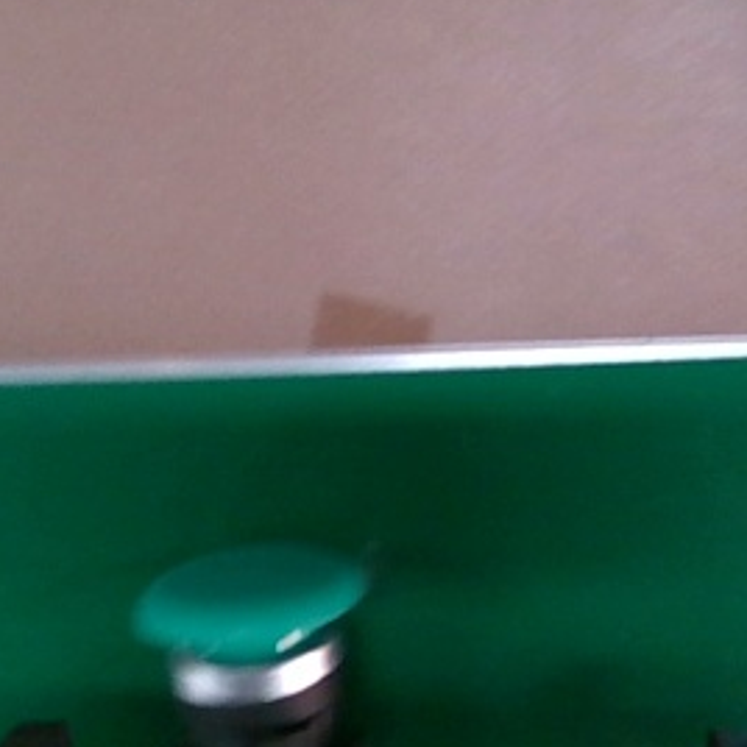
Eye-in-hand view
How big is the green button at pixel (243,606) along its longest side? 4.0 centimetres
